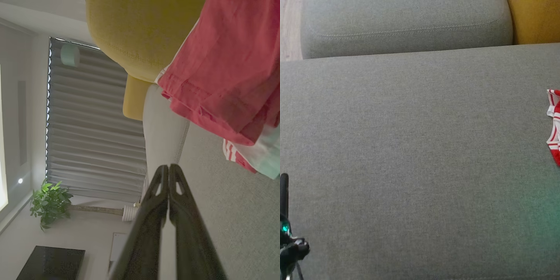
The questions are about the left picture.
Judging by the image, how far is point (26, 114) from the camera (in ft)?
12.378

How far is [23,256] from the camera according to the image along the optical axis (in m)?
2.780

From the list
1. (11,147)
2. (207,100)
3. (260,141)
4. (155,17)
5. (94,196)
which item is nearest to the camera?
(207,100)

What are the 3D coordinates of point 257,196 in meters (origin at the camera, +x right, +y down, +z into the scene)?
(0.106, 0.051, 0.157)

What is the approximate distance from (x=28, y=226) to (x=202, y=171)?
3.868 m

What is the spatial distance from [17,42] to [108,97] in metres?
1.565

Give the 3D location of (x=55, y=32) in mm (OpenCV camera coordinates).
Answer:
(-1188, -1526, 3006)

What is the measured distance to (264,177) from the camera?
0.154 m

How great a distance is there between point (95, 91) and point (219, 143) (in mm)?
3824

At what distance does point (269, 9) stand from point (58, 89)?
4.147 m

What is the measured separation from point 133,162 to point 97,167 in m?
0.777

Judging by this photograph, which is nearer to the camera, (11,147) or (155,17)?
(155,17)

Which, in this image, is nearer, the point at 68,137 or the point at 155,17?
the point at 155,17

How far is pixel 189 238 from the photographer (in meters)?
0.059

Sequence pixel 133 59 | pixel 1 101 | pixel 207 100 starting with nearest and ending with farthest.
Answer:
pixel 207 100 → pixel 133 59 → pixel 1 101

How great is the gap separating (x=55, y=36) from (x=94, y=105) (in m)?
1.267

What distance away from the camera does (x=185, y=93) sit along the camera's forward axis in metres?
0.171

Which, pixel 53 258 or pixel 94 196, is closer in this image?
pixel 53 258

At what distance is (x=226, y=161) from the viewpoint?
8.48 inches

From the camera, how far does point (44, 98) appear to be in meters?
3.870

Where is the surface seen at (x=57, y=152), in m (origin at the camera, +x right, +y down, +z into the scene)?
(-1.677, 0.253, 4.181)

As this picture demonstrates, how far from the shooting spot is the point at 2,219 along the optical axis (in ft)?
10.888

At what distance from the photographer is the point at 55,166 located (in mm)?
4270
